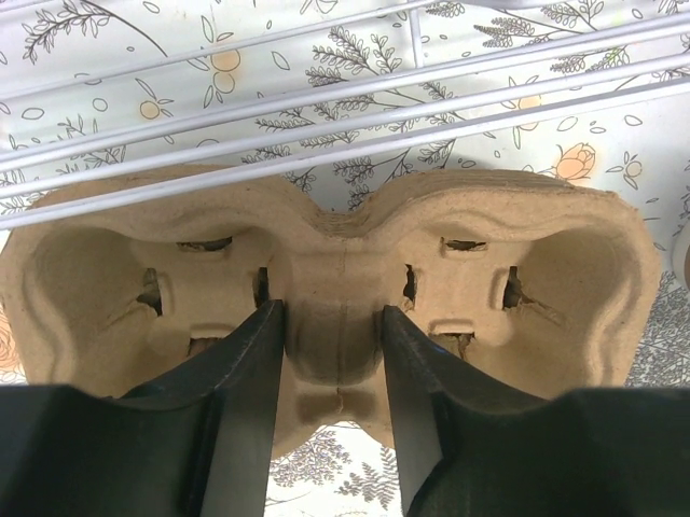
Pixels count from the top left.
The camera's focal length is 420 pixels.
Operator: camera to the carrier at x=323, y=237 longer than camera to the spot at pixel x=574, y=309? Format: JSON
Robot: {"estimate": false}
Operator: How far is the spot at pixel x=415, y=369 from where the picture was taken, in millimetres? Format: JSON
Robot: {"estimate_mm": 87}
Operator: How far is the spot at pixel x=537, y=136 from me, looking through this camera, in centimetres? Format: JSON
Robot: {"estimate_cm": 19.8}
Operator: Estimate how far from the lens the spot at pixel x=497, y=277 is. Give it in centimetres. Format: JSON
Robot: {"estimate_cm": 18.1}
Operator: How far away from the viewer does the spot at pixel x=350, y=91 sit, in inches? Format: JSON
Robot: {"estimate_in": 7.4}
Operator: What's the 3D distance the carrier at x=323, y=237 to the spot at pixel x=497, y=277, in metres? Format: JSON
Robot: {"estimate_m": 0.090}
